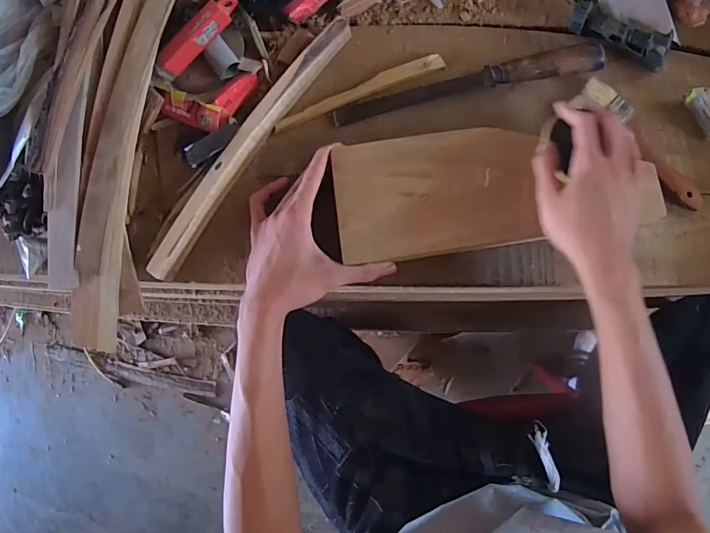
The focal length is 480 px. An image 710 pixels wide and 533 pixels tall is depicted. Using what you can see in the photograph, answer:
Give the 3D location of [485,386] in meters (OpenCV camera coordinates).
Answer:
(0.286, 0.272, 1.013)

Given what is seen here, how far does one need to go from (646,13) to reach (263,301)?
556 millimetres

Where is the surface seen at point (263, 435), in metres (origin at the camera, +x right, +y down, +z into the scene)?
(-0.083, 0.146, 0.393)

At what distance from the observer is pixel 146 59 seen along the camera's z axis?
461 mm

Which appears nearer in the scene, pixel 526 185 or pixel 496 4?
pixel 526 185

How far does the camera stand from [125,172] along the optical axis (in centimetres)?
47.3

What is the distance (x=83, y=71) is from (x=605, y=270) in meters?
0.578

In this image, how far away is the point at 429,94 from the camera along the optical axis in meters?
0.483

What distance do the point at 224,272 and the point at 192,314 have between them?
1.419 feet

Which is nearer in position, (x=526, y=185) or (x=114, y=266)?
(x=526, y=185)

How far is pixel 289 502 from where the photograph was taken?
384 millimetres

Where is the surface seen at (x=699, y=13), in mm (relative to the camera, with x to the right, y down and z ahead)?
(451, -348, 449)

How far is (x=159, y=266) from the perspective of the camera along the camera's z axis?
1.534 feet

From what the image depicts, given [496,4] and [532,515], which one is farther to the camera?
[496,4]

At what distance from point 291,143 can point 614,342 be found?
37.5 cm

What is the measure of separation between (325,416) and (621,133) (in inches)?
17.09

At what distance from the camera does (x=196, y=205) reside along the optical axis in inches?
18.48

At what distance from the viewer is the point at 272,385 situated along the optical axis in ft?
1.364

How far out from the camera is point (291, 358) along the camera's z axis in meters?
0.589

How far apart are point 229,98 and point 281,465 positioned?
0.375m

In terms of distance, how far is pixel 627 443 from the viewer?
1.087 ft
